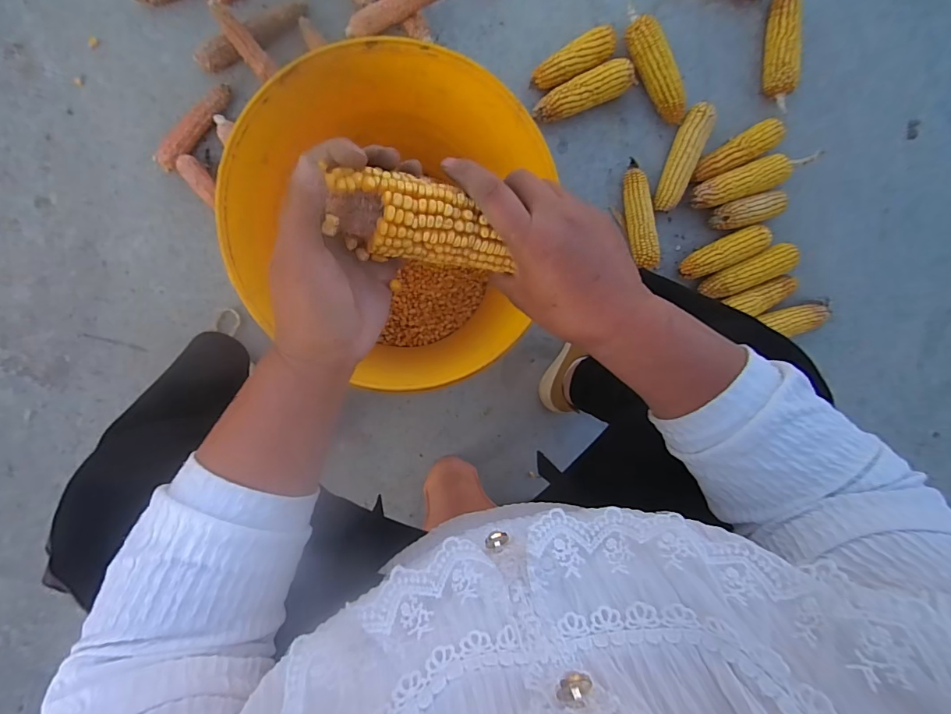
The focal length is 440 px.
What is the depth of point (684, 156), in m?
0.707
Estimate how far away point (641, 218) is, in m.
0.714
